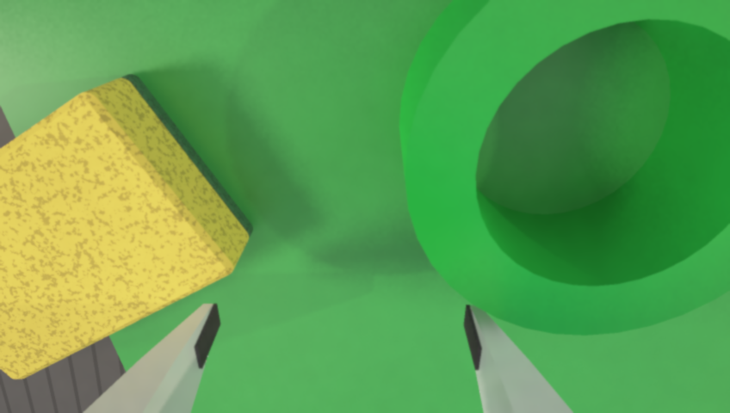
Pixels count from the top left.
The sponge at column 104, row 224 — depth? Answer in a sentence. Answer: In this image, the depth of the sponge at column 104, row 224 is roughly 160mm.
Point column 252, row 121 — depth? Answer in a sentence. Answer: In this image, the depth of point column 252, row 121 is roughly 175mm.
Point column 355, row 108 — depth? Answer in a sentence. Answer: In this image, the depth of point column 355, row 108 is roughly 171mm.
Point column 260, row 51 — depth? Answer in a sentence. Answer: In this image, the depth of point column 260, row 51 is roughly 164mm.
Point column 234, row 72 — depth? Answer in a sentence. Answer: In this image, the depth of point column 234, row 72 is roughly 167mm.
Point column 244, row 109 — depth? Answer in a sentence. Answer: In this image, the depth of point column 244, row 109 is roughly 173mm.
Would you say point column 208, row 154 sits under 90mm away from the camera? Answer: No
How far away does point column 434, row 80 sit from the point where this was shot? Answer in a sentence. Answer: Point column 434, row 80 lies at roughly 119mm from the camera.
